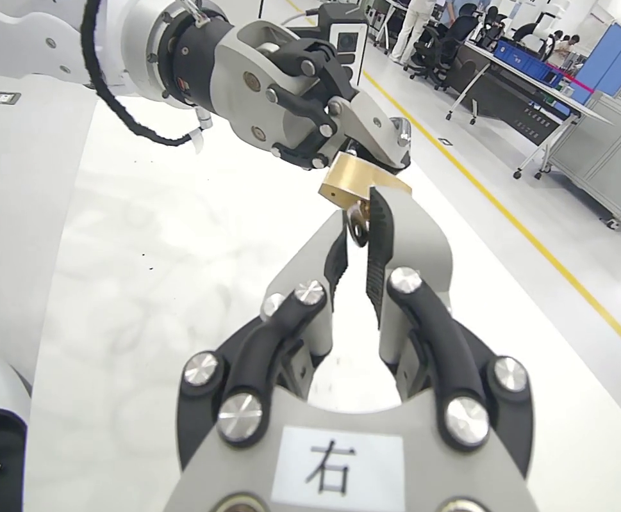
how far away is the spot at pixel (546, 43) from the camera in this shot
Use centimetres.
273.5 centimetres
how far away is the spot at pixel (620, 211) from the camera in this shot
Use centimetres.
223.3 centimetres
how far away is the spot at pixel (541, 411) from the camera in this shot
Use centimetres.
33.5 centimetres
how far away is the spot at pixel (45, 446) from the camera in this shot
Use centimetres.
25.0 centimetres
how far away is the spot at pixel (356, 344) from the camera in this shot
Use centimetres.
34.8 centimetres
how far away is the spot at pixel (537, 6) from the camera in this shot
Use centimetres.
277.5 centimetres
